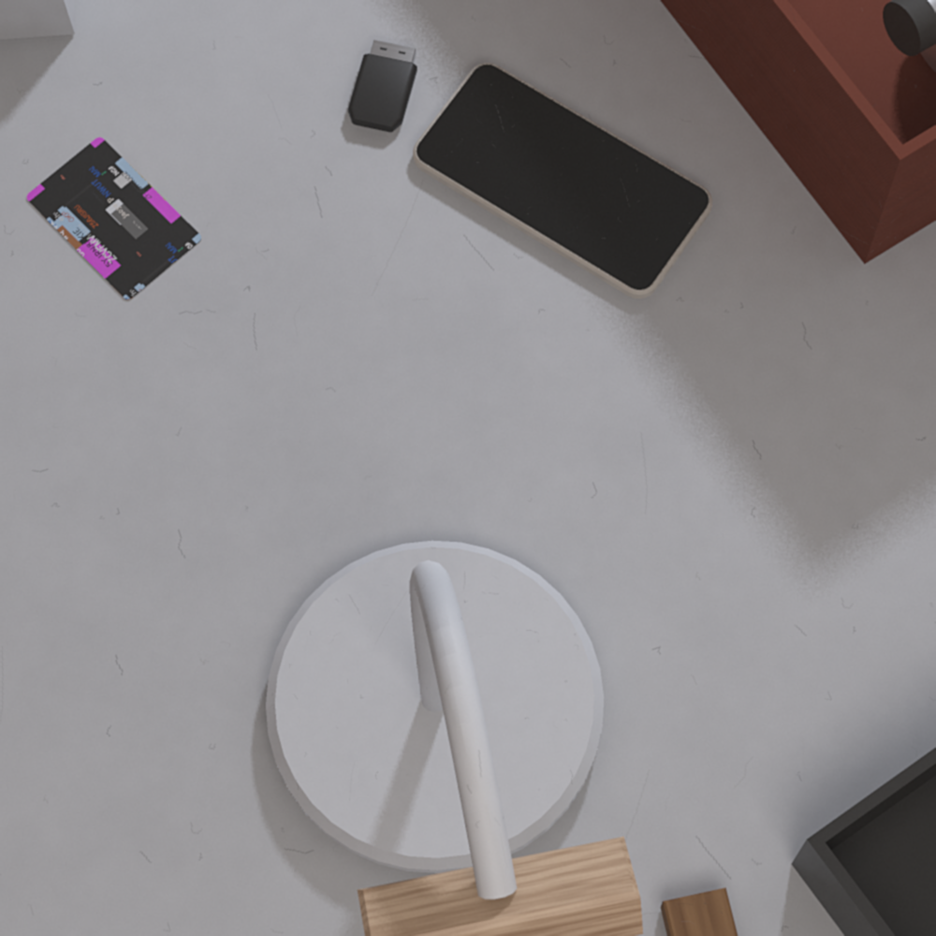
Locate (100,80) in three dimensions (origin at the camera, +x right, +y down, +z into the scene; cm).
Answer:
(-20.3, -21.4, 130.3)

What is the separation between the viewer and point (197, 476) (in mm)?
1223

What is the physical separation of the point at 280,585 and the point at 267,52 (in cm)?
30.9

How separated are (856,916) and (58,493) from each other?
1.495 ft

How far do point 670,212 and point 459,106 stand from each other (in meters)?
0.131

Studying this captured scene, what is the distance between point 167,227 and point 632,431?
0.900ft

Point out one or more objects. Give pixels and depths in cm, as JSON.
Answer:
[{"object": "card", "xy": [113, 218], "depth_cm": 127.3}]

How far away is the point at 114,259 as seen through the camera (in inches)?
49.80

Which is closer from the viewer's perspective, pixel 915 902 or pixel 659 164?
pixel 915 902

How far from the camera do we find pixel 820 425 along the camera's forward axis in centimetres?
122.8

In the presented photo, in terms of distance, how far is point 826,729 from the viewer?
3.848 feet

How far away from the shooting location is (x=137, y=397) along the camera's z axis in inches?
48.76

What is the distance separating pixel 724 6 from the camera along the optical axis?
123.7 cm

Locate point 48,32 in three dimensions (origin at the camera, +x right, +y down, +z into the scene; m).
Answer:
(-0.233, -0.241, 1.308)

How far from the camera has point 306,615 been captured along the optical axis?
1178mm

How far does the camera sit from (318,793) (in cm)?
114.7

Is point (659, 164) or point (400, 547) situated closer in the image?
point (400, 547)

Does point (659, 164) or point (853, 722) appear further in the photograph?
point (659, 164)
